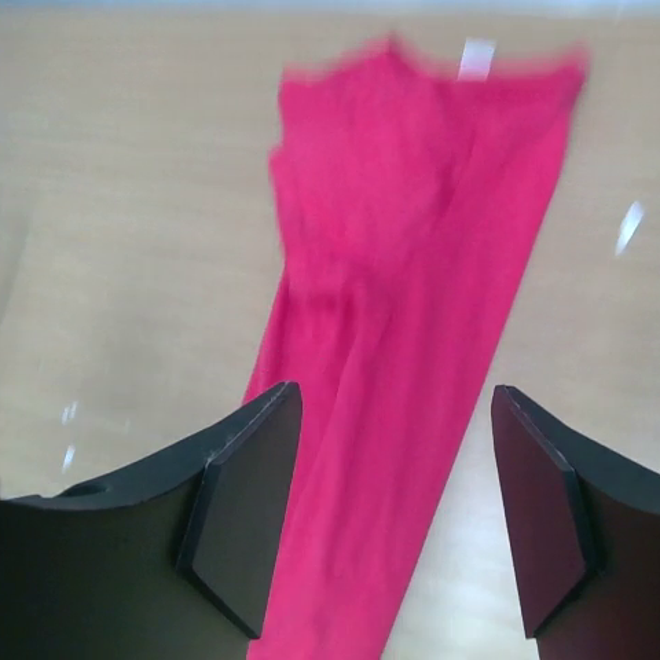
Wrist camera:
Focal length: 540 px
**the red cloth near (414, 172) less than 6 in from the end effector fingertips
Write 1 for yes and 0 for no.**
0

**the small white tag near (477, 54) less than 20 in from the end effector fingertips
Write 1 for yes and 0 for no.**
1

